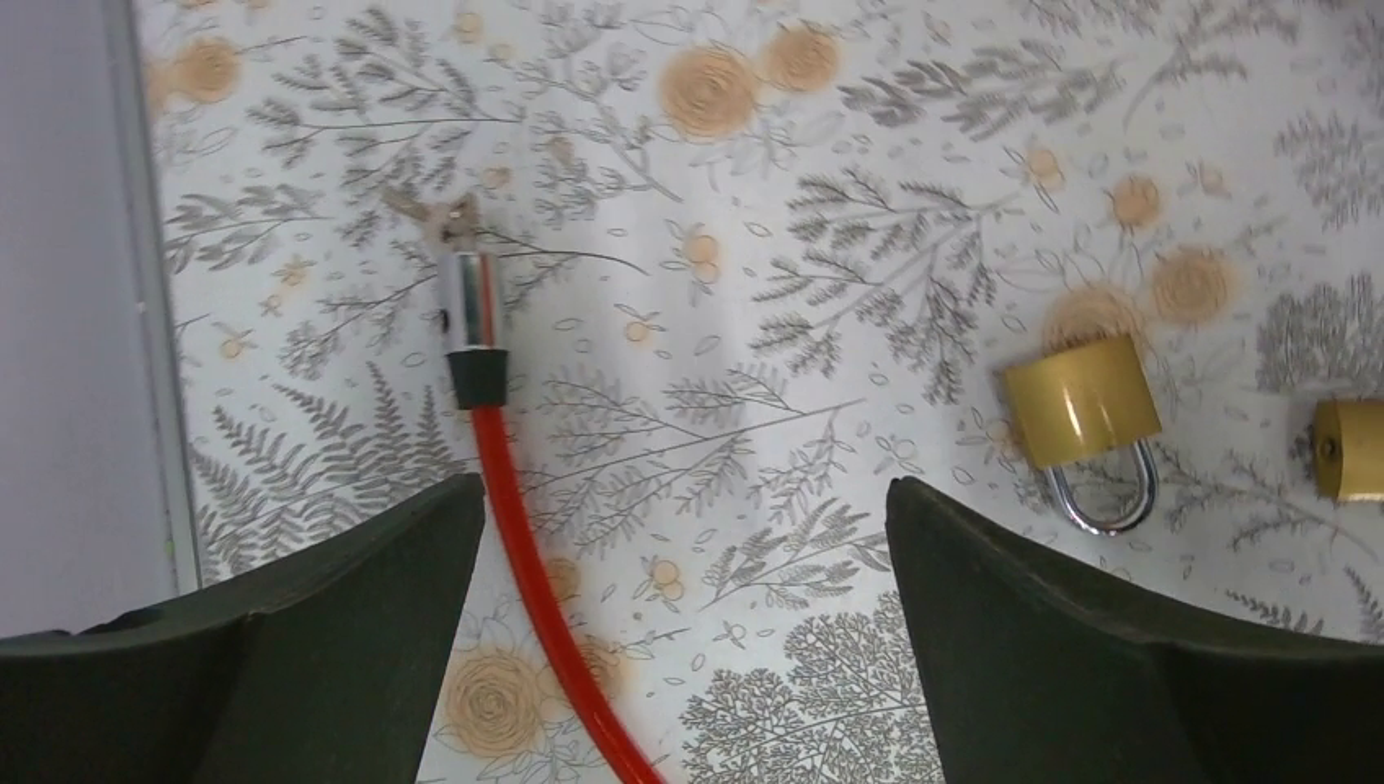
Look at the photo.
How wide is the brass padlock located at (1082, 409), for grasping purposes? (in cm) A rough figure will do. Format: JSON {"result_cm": 5}
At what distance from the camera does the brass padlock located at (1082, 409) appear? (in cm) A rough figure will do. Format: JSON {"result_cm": 25}
